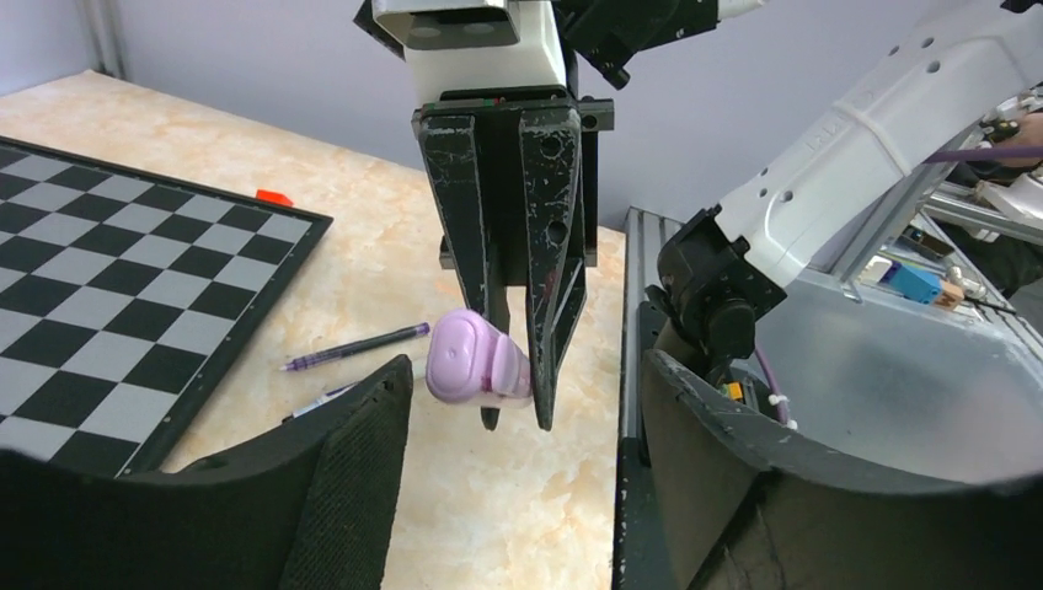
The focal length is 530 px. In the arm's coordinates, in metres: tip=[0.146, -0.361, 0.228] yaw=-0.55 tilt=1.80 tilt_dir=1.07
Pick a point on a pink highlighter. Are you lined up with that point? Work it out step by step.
Pink highlighter: pixel (476, 359)
Going straight down, the gripper lands at: (527, 374)
Offset right in the image ~ -0.016 m
Offset up in the image ~ -0.016 m (as if seen from straight overhead; perspective puts the point's pixel above the landing spot)
Image right, in the arm's axes = (cos(yaw), sin(yaw)) = (cos(-0.55), sin(-0.55)) = (0.853, -0.523)
Image up, in the arm's axes = (-sin(yaw), cos(yaw)) = (0.523, 0.853)
Move = offset right * image right + offset up * image up = -0.016 * (0.853, -0.523) + (-0.016) * (0.523, 0.853) = (-0.022, -0.005) m
Target = tip + move = (0.146, -0.361) + (-0.022, -0.005) = (0.124, -0.366) m
Length of the move = sqrt((-0.022)**2 + (-0.005)**2) = 0.023 m
Lined up (within 0.02 m)? 0.023 >= 0.02, so no
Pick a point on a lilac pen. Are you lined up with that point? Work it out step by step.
Lilac pen: pixel (418, 331)
Going straight down, the gripper lands at: (527, 374)
Offset right in the image ~ -0.052 m
Offset up in the image ~ 0.228 m
Image right, in the arm's axes = (cos(yaw), sin(yaw)) = (cos(-0.55), sin(-0.55)) = (0.853, -0.523)
Image up, in the arm's axes = (-sin(yaw), cos(yaw)) = (0.523, 0.853)
Move = offset right * image right + offset up * image up = -0.052 * (0.853, -0.523) + 0.228 * (0.523, 0.853) = (0.075, 0.222) m
Target = tip + move = (0.146, -0.361) + (0.075, 0.222) = (0.221, -0.139) m
Length of the move = sqrt(0.075**2 + 0.222**2) = 0.234 m
Lined up (within 0.02 m)? 0.234 >= 0.02, so no
